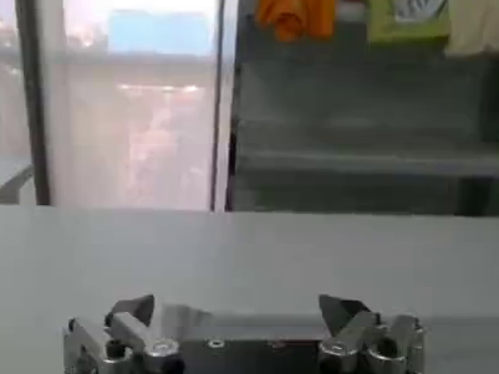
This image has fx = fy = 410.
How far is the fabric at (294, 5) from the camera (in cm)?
93.7
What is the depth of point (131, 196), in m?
1.690
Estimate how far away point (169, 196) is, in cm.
167.6
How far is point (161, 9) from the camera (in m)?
1.444
